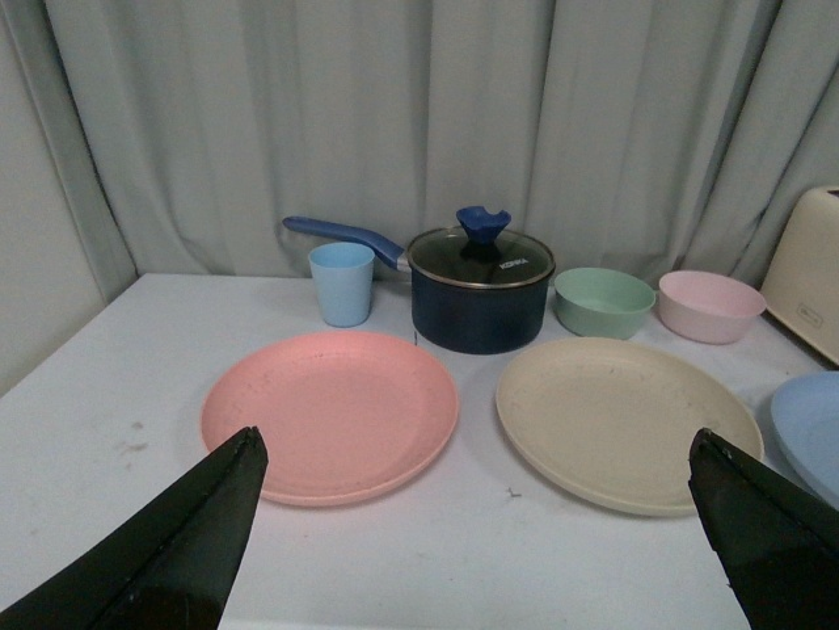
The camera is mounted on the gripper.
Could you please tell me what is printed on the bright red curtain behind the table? The curtain is grey, not red.
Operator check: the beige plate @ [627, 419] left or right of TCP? right
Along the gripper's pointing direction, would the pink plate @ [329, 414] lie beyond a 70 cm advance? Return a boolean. False
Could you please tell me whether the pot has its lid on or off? The lid is on.
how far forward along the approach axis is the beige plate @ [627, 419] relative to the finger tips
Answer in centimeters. 29.7
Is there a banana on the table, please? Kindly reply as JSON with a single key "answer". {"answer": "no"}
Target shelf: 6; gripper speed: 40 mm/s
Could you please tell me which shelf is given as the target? Shelf 6
